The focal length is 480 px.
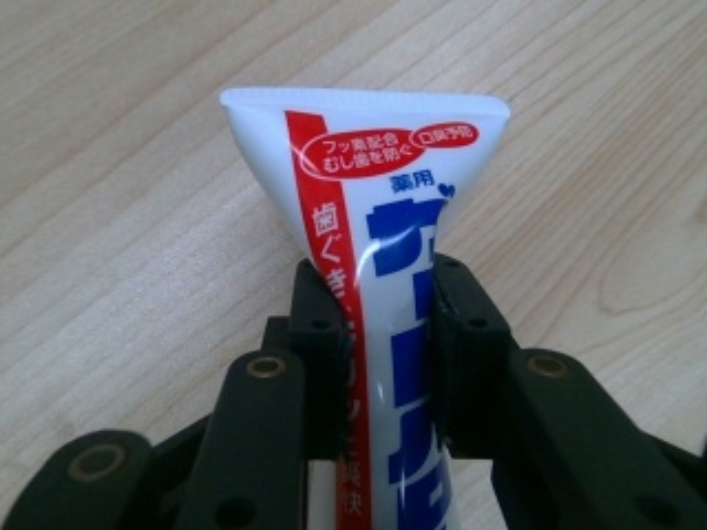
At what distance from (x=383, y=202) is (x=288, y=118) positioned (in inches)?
0.91

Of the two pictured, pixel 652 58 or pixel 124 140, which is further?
pixel 652 58

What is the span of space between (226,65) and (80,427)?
0.364 feet

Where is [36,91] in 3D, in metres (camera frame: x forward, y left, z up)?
(0.131, 0.091, 0.050)

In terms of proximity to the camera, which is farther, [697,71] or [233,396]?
[697,71]

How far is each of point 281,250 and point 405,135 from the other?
0.200 feet

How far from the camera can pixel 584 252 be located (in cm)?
14.9

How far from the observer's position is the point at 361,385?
8.5 centimetres

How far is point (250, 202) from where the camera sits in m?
0.137

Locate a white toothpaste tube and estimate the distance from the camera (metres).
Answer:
[378,208], 0.086 metres

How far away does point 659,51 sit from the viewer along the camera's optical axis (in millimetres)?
155

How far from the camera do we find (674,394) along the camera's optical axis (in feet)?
0.491

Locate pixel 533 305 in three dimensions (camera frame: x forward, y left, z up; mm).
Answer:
(146, -53, -12)

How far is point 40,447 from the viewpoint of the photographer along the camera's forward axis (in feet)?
0.415

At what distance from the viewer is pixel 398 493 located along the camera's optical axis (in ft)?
0.280

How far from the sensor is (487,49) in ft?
0.486

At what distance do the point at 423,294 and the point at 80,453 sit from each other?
59mm
